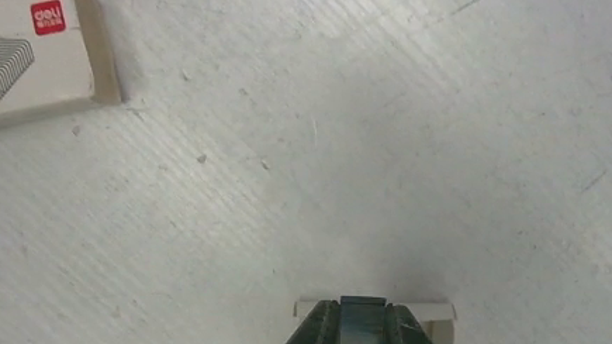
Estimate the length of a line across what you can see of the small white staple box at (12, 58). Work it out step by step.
Actual size ~ 3.1 cm
Endpoints: (0, 1), (25, 120)
Size in the image = sqrt((25 - 0)**2 + (120 - 1)**2) = 122 px
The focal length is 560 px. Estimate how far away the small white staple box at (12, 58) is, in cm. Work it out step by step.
Depth = focal length * actual size / size in the image = 560 * 3.1 / 122 = 14.2 cm
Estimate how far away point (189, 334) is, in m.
0.191
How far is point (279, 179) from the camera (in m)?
0.176
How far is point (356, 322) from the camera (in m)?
0.145
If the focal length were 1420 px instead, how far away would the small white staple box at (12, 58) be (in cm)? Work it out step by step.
Depth = focal length * actual size / size in the image = 1420 * 3.1 / 122 = 36.1 cm
